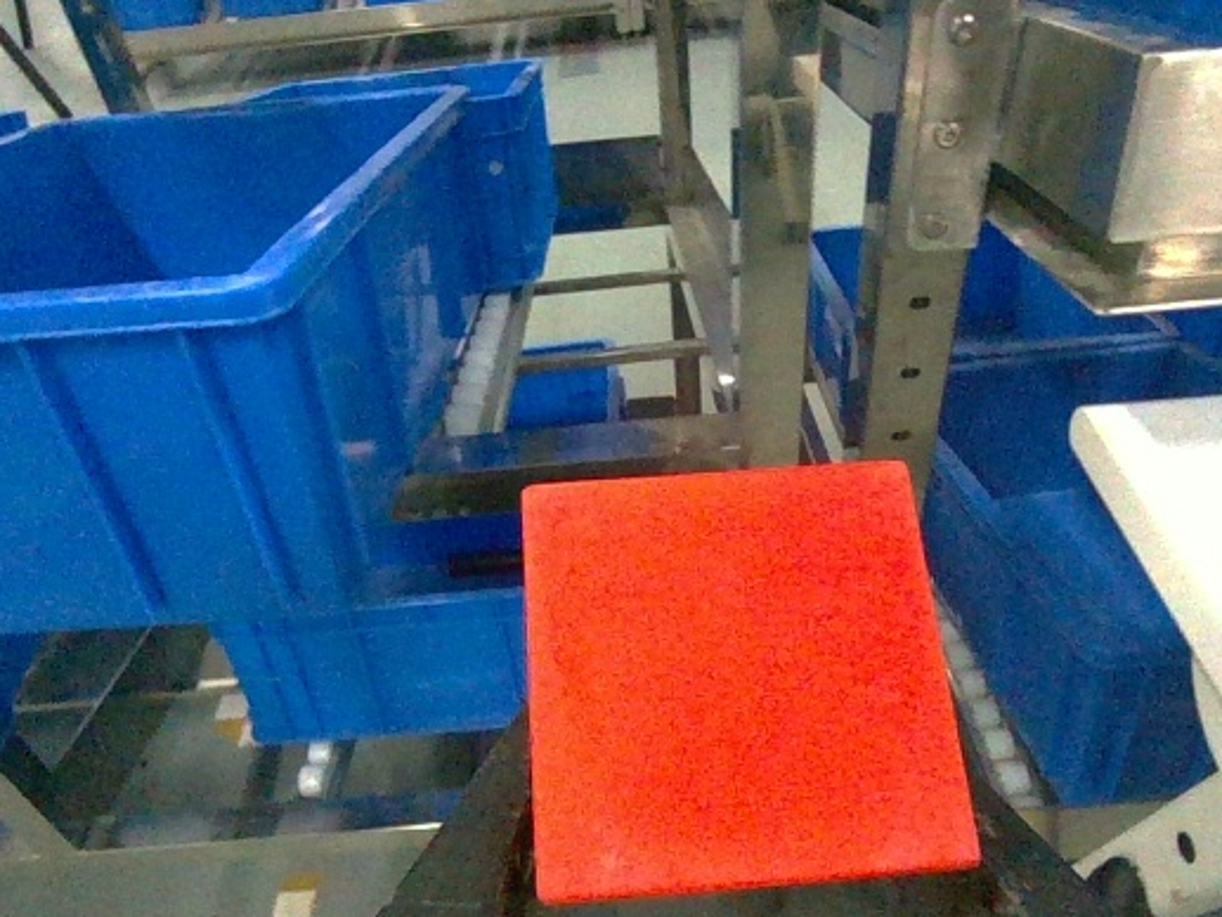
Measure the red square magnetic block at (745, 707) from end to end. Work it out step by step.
Physical size ≈ 3.2 cm
Opposite edges: (730, 474), (758, 887)
Size in the image = √((758 - 730)² + (887 - 474)²) = 414 px
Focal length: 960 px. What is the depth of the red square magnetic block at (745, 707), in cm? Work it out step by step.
Depth = focal length · physical size / size in the image = 960 · 3.2 / 414 = 7.4 cm
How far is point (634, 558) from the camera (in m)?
0.08
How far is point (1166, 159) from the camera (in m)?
0.37
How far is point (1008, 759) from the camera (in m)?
0.80
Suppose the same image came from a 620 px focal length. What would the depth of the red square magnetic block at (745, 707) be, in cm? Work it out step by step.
Depth = focal length · physical size / size in the image = 620 · 3.2 / 414 = 4.8 cm
